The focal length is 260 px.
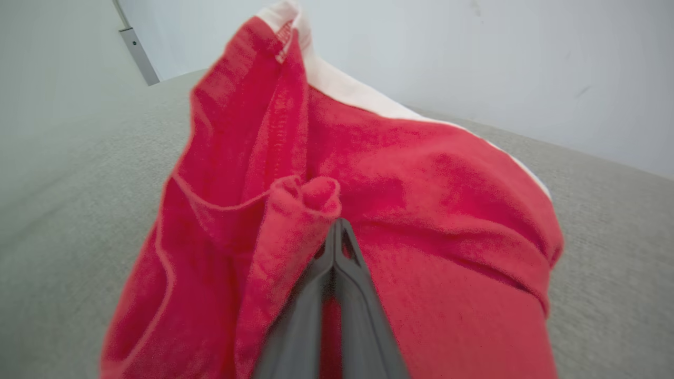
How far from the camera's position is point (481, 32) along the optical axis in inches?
13.28

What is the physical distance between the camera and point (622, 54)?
0.263 m

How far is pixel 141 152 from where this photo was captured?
0.233 metres

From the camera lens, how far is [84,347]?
0.395 feet

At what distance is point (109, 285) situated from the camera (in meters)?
0.142

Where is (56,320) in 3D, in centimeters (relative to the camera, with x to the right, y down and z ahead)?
(-15.0, 7.1, 13.1)

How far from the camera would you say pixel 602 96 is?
0.294m

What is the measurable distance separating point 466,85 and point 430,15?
0.368ft

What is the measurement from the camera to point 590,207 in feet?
0.539

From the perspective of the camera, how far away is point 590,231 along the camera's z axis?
149mm

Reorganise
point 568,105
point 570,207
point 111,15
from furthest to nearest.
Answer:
1. point 111,15
2. point 568,105
3. point 570,207

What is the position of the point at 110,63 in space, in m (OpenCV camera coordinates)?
(-0.736, -0.410, 0.820)

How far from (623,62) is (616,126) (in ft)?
0.246

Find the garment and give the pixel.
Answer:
[420,210]

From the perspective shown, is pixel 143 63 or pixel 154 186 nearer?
pixel 154 186

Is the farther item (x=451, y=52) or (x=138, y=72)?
(x=138, y=72)

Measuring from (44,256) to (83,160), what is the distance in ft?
0.376

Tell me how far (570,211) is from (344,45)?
1.470 ft
